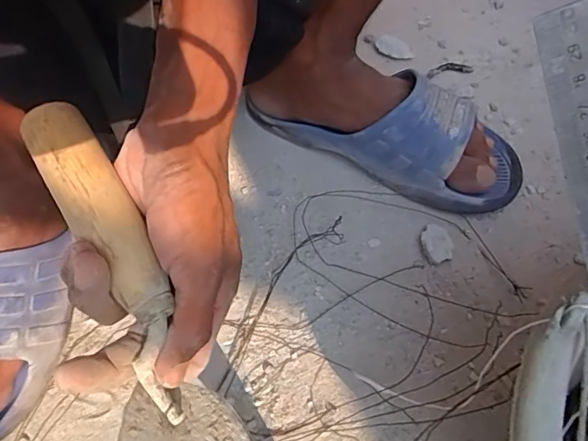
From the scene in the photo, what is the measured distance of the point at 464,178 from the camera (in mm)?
407

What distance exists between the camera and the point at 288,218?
0.423 metres

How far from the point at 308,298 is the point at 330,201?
9.2 centimetres

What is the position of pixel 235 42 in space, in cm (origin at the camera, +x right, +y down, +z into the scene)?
(-3.1, -9.6, 26.2)

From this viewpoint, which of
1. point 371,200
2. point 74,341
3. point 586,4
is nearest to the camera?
point 586,4

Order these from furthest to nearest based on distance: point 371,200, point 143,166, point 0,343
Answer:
point 371,200 → point 0,343 → point 143,166

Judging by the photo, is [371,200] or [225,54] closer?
[225,54]

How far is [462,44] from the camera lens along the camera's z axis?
0.548 m

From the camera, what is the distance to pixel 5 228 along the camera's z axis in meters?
0.341

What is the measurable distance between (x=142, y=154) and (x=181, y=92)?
3.8 centimetres

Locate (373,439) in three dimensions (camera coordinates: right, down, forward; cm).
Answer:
(5.4, 14.7, 31.9)

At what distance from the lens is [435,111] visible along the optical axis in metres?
0.415

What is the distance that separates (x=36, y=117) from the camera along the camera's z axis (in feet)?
0.829

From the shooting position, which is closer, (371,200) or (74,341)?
(74,341)

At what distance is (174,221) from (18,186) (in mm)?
170

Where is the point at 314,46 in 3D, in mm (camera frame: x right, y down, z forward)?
(17, -139, 386)

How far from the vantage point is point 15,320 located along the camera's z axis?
0.331 m

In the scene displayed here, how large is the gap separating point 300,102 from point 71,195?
0.748 ft

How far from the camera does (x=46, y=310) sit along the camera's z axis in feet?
1.142

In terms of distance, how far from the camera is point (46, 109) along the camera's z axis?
0.832ft

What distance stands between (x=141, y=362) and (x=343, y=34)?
28.2 centimetres

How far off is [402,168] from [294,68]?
0.124 m

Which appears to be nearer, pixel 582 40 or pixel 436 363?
pixel 582 40
